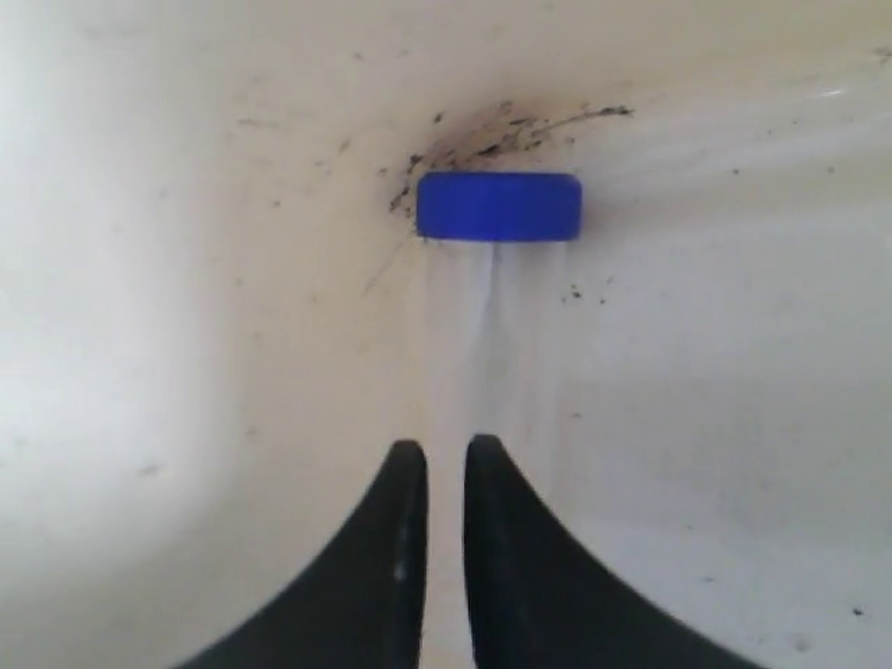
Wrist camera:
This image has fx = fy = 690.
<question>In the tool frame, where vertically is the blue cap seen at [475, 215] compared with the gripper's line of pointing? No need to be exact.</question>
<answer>up: 4 cm</answer>
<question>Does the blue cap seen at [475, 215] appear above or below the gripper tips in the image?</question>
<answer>above</answer>
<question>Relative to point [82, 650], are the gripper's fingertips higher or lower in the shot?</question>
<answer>higher</answer>
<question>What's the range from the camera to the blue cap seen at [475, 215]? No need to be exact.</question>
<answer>about 13 cm</answer>
